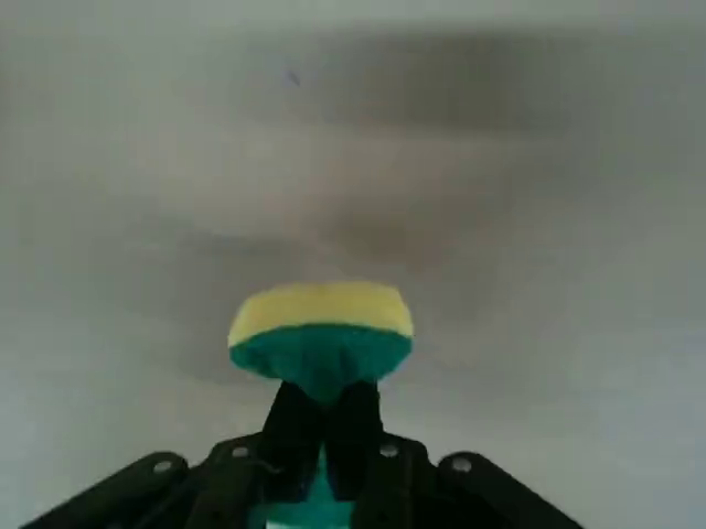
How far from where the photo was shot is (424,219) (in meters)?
0.194

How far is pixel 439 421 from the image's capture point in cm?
26.7

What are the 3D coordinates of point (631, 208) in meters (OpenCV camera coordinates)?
(0.118, -0.026, 0.181)

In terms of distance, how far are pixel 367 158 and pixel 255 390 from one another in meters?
0.167

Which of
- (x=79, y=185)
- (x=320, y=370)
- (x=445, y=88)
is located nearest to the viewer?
(x=320, y=370)

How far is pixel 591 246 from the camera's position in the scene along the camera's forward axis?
0.632 ft

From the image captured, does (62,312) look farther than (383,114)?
Yes

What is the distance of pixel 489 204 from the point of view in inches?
7.35

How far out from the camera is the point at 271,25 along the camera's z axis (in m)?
0.157

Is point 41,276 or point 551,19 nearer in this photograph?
point 551,19

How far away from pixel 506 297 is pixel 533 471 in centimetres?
15.1

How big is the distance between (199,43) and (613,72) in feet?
0.510

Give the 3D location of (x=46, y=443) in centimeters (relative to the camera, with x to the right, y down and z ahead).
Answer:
(-24.0, 13.5, 32.7)

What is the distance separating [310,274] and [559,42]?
14.3 cm

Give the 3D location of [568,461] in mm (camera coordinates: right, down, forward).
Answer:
(139, 126, 277)

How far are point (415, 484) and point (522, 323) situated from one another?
0.145m

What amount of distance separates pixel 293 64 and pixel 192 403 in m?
0.223

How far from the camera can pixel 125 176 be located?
0.646 ft

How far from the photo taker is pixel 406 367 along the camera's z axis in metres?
0.245

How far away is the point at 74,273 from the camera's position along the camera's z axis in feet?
0.760

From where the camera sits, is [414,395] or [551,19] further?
[414,395]

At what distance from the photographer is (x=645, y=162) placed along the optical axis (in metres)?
0.170

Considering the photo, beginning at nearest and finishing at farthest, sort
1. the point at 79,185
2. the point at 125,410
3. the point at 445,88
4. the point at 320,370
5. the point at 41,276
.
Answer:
the point at 320,370 → the point at 445,88 → the point at 79,185 → the point at 41,276 → the point at 125,410
